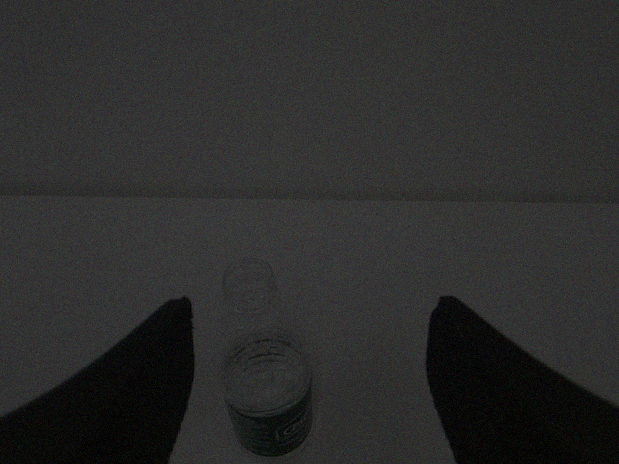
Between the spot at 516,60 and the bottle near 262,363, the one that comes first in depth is the bottle near 262,363.
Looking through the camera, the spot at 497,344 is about 91 millimeters away.
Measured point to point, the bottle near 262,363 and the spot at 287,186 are 334 millimeters apart.
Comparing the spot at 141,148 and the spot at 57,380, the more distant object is the spot at 141,148.
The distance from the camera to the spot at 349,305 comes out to 462 millimeters.
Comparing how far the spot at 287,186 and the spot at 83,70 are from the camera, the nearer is the spot at 83,70.
